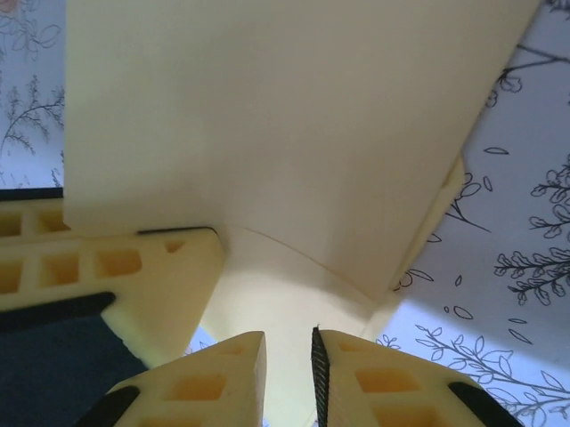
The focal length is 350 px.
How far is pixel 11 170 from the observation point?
0.751ft

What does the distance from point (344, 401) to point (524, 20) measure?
84 mm

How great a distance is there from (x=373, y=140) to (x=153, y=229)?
0.069 m

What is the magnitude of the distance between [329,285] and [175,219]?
0.180 ft

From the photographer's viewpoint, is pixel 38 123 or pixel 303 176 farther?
pixel 38 123

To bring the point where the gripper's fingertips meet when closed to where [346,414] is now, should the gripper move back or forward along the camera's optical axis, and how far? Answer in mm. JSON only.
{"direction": "back", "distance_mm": 39}

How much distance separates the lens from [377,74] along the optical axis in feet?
0.297

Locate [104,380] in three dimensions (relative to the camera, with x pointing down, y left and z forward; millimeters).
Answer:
(39, 42, 79)

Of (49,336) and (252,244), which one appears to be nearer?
(49,336)

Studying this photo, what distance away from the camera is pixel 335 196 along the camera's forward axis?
0.106m

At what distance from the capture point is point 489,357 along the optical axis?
0.095 metres

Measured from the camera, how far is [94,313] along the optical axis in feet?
0.229

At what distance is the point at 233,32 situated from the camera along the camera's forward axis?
103 mm

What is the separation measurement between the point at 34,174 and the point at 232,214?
0.164 meters

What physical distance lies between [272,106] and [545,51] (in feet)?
0.223

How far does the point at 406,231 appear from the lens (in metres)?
0.098

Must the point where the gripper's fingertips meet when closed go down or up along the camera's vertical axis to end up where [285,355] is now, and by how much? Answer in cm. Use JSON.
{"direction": "down", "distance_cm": 2.1}

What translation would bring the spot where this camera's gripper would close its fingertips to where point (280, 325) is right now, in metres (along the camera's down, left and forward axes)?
(0.007, 0.004, 0.040)

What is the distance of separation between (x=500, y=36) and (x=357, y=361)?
3.00 inches

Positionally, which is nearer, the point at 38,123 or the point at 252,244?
the point at 252,244

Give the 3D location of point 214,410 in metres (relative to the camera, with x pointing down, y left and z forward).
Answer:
(0.032, 0.012, 0.057)

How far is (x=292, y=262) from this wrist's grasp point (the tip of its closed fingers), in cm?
3.3

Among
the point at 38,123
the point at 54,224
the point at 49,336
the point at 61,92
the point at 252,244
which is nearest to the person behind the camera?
the point at 49,336

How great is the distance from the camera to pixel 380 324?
0.111 metres

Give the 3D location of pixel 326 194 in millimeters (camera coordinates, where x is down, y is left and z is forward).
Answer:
(-6, -12, 107)

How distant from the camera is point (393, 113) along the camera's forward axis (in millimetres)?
91

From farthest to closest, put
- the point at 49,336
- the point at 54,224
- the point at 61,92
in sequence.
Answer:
1. the point at 61,92
2. the point at 54,224
3. the point at 49,336
